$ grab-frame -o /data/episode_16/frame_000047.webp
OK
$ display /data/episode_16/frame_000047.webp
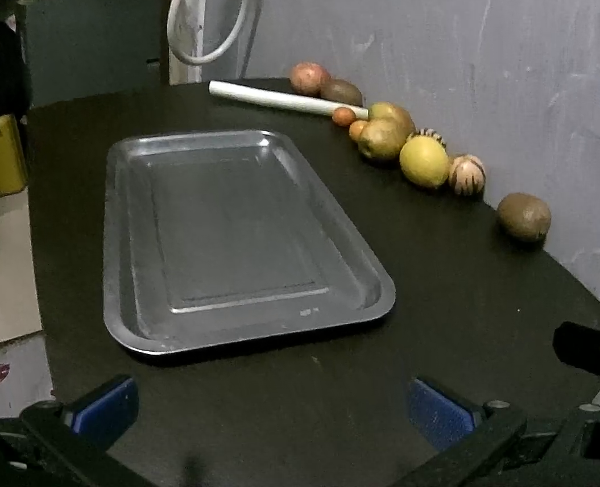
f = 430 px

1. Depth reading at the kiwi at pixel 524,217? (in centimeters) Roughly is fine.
40 cm
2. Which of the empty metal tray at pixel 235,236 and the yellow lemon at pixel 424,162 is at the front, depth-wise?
the empty metal tray
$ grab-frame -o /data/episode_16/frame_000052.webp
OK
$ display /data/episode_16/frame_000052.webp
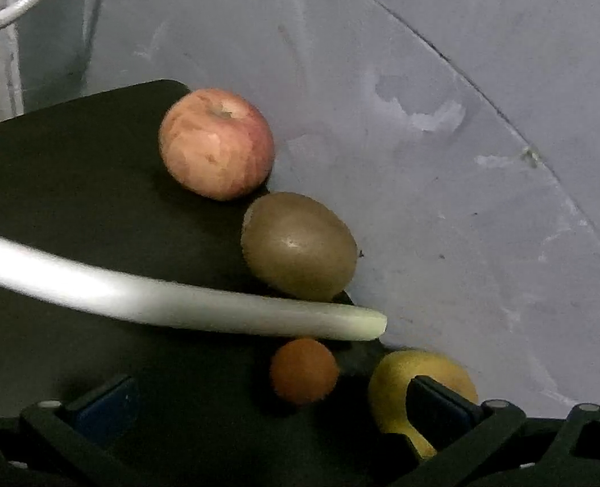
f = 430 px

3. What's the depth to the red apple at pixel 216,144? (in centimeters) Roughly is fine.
22 cm
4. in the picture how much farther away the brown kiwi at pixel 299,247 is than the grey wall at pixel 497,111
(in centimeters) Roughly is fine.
6 cm
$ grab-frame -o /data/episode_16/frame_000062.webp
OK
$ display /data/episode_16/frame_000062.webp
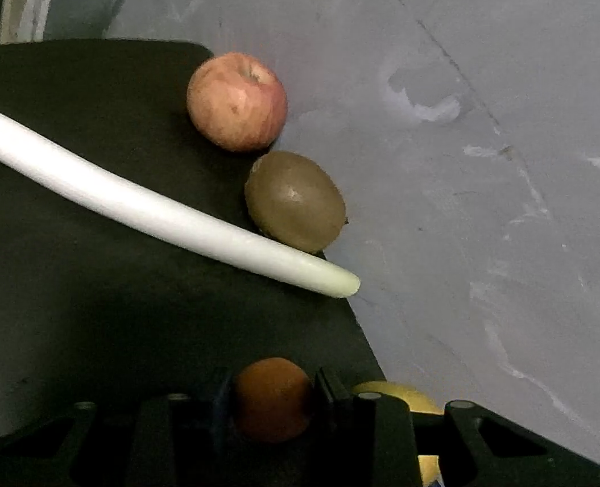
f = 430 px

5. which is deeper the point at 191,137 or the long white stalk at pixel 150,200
the point at 191,137
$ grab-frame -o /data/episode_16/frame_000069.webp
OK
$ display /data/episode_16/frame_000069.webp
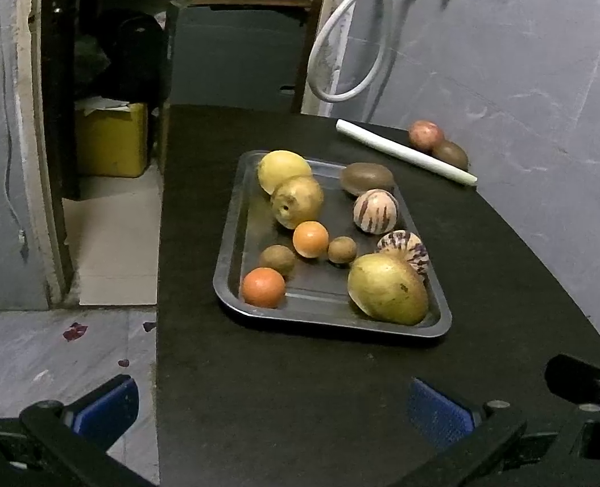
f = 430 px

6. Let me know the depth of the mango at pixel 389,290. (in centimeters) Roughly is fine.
32 cm
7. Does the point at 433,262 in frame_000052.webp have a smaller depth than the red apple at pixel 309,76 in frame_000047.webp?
yes
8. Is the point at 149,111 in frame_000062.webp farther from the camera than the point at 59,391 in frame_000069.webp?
no
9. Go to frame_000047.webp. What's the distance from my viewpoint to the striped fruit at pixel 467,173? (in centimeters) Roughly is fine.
46 cm
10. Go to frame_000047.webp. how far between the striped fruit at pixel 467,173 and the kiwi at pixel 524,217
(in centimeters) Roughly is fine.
9 cm
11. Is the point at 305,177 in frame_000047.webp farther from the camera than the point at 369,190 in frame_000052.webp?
yes
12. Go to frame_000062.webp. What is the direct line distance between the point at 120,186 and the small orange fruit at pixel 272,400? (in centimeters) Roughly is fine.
13 cm
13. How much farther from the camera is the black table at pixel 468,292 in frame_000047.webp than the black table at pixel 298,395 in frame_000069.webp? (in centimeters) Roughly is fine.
7 cm
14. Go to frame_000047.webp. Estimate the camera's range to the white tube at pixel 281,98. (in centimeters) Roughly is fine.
60 cm
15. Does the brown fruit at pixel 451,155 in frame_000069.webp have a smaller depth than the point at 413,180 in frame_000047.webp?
no
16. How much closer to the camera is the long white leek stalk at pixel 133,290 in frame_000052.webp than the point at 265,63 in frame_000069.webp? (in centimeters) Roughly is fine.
111 cm
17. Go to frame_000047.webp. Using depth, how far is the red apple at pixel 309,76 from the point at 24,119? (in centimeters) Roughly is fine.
144 cm
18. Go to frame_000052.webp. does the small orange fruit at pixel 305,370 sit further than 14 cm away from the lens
yes
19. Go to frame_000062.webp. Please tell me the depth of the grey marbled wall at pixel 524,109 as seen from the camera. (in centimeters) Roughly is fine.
18 cm
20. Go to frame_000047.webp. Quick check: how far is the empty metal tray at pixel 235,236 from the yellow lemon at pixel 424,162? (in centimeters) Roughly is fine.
23 cm
